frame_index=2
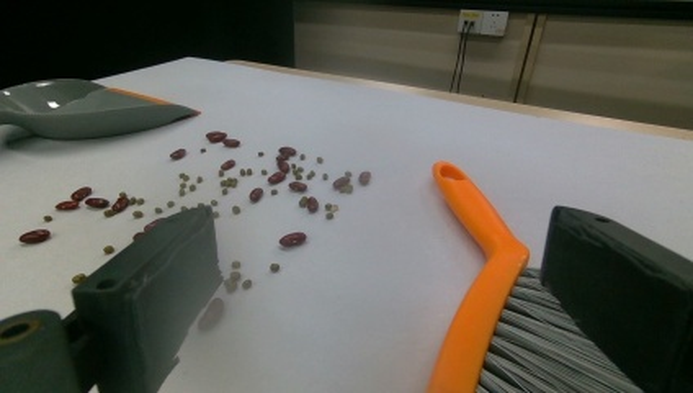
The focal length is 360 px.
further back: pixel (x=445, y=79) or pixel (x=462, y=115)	pixel (x=445, y=79)
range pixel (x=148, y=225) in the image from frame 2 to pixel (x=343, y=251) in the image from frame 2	130 millimeters
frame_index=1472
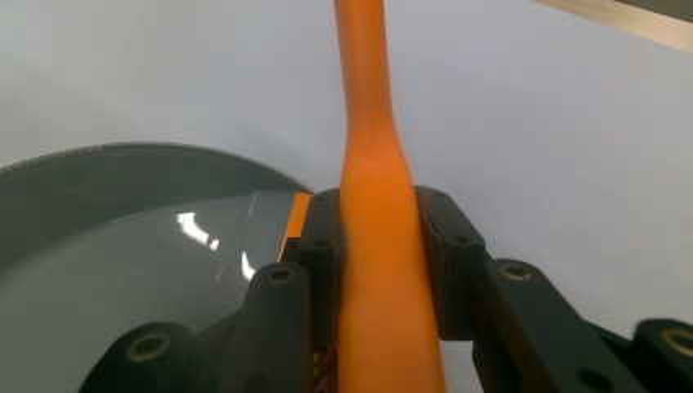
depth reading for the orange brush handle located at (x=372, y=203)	99 millimeters
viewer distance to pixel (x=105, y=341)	134 millimeters
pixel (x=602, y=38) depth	268 millimeters
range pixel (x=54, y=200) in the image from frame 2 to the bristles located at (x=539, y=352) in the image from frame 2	317 millimeters
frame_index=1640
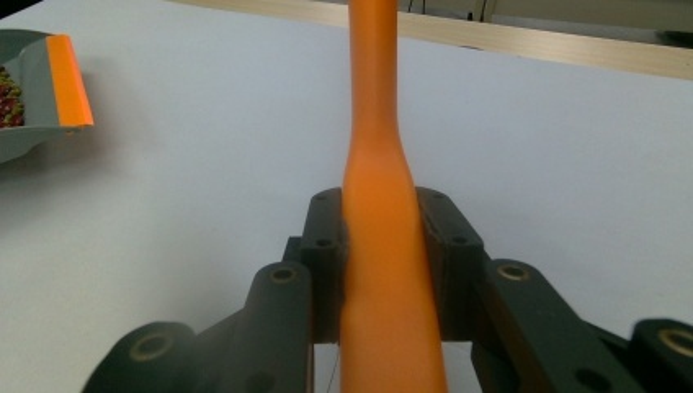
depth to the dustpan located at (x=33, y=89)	272 millimeters
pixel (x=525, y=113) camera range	260 millimeters
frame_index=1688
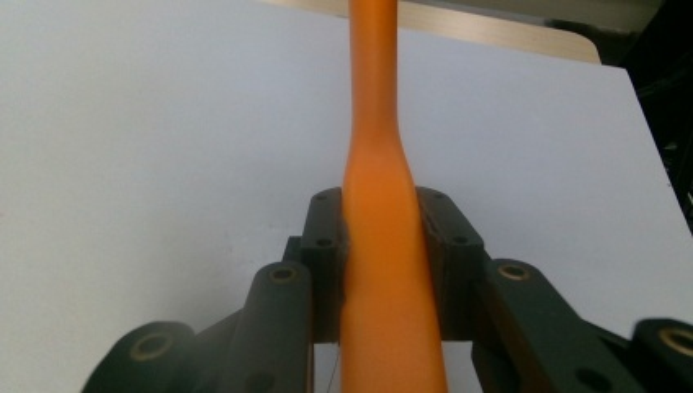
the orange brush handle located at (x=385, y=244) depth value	88 millimeters
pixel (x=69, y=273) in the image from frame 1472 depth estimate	145 millimeters
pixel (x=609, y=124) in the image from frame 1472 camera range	214 millimeters
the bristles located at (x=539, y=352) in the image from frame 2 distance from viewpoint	147 millimeters
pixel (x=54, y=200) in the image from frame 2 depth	255 millimeters
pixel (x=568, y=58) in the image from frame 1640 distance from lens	334 millimeters
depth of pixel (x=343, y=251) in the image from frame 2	206 millimeters
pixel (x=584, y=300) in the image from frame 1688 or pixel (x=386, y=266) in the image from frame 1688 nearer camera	pixel (x=386, y=266) in the image from frame 1688
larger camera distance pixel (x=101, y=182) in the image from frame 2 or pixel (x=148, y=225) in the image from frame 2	pixel (x=101, y=182) in the image from frame 2
